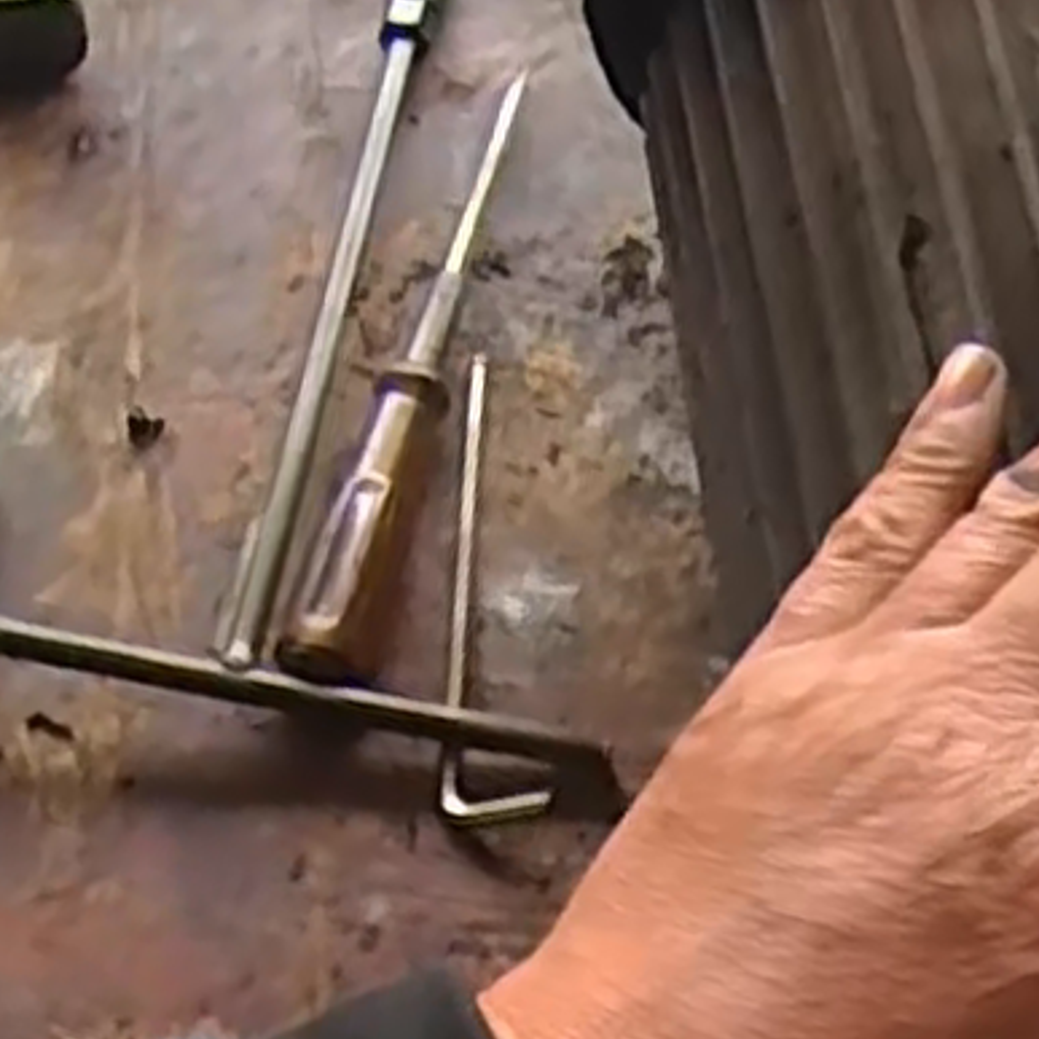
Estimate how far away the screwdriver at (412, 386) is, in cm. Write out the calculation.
Edges: (526, 76), (302, 677)
Real span parallel to the image plane ≈ 18.6 cm
Span in pixels = √((526 - 302)² + (677 - 76)²) = 641 px
Focal length ≈ 1860 px
Depth = focal length × real span / span in pixels = 1860 × 18.6 / 641 = 54.0 cm
